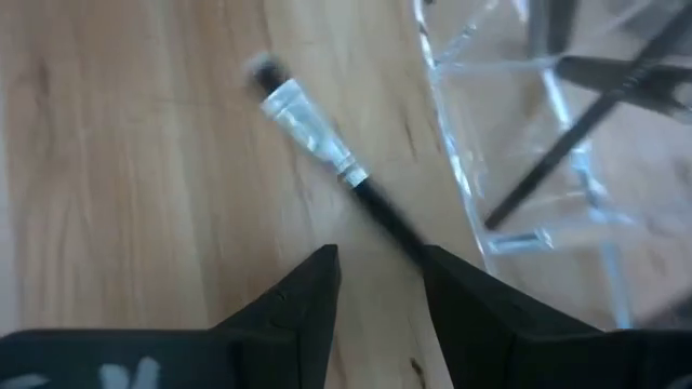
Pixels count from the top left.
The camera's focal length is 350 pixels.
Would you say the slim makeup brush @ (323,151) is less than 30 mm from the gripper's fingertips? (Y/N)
N
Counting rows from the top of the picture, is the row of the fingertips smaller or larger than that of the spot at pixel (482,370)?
smaller
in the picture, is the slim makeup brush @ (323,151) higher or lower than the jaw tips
higher
